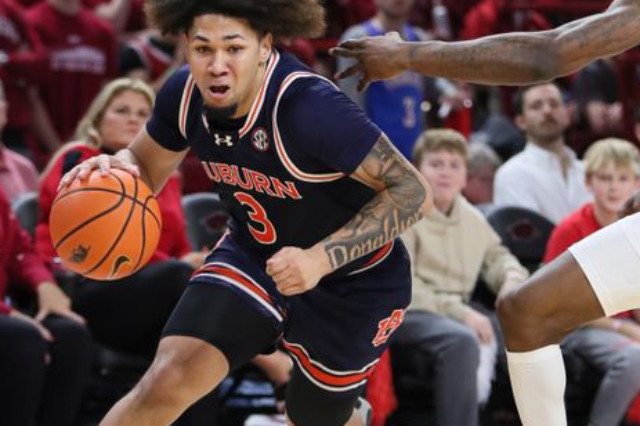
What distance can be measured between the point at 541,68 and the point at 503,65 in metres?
0.09

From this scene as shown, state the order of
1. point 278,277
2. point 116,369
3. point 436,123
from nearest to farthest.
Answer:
point 278,277, point 116,369, point 436,123

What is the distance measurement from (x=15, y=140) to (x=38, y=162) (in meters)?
0.31

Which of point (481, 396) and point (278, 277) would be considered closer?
point (278, 277)

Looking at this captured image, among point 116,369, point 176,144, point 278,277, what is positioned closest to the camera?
point 278,277

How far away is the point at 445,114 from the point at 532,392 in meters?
10.4

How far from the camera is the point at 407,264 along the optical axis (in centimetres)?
977

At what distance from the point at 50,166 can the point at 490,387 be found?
240 centimetres

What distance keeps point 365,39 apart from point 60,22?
11.0 m

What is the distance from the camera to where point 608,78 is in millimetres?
21680

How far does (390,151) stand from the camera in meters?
8.76

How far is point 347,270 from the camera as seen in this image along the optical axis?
9.46 meters

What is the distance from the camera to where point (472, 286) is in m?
15.4

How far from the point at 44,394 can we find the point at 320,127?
16.9 ft

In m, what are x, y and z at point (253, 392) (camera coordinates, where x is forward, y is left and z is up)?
(15.19, 0.31, -0.83)

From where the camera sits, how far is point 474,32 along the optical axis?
21.5 m

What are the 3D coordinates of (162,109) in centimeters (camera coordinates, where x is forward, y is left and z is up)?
(953, 46, 30)

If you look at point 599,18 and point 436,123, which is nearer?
point 599,18

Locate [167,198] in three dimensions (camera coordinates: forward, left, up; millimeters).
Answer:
(14798, 683, 65)

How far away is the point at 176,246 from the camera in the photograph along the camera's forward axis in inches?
581

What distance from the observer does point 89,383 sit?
14.3 meters

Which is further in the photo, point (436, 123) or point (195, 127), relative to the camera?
point (436, 123)

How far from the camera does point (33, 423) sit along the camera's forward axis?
13.6 metres
